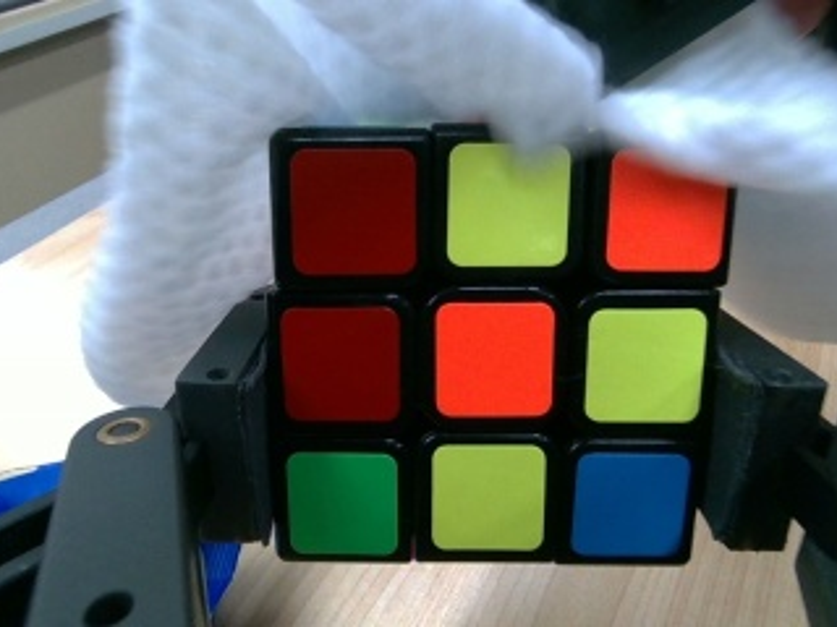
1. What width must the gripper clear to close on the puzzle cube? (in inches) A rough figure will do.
2 in
